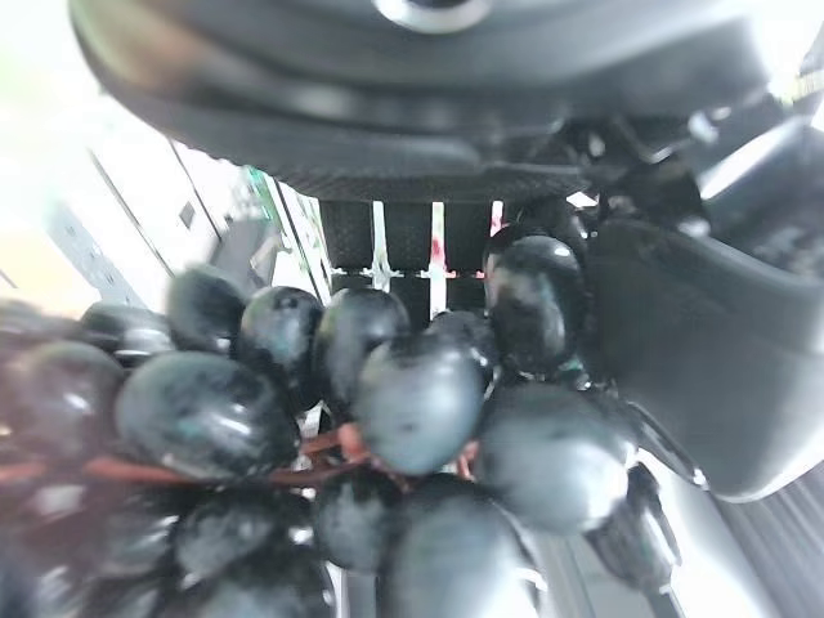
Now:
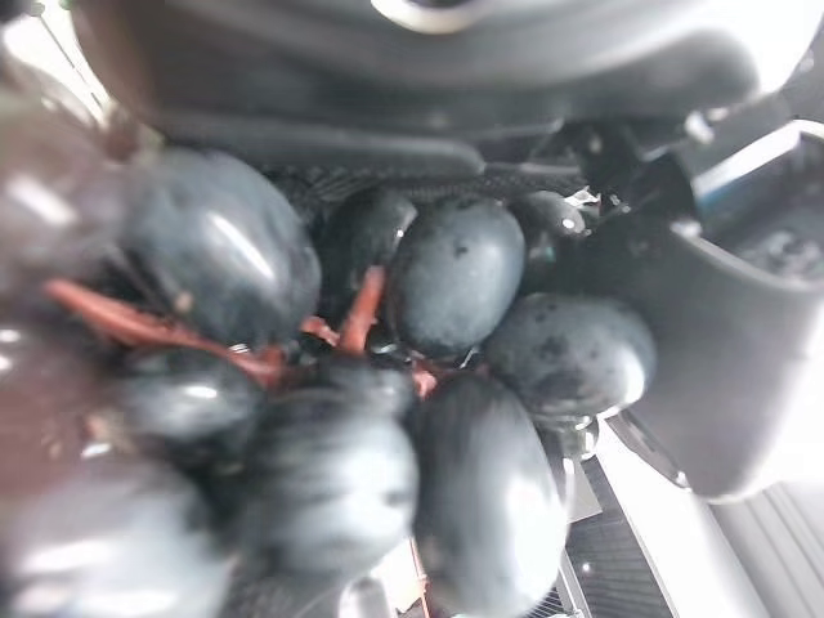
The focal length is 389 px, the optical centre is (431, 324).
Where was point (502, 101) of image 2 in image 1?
on the gripper
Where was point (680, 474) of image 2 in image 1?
on the gripper
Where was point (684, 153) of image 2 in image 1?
moved
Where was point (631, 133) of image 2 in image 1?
on the gripper
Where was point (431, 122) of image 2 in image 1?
on the gripper
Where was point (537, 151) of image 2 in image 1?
on the gripper
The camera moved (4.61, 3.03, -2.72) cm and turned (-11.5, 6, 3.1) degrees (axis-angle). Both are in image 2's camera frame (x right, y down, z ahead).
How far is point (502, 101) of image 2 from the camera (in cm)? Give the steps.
Same point in image 1: it moves with the camera, so can't triangulate
Estimated depth ~ 5.2 cm
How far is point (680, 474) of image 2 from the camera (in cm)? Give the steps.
Same point in image 1: it moves with the camera, so can't triangulate
Estimated depth ~ 7.3 cm
